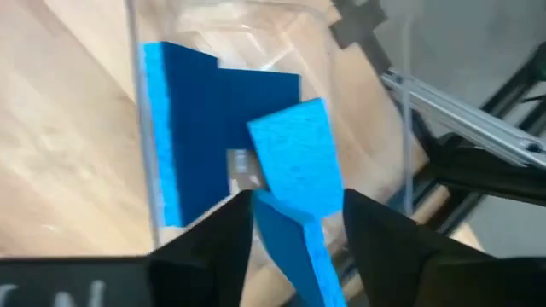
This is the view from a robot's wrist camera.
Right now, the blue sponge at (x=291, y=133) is 4.1 in from the gripper tips.
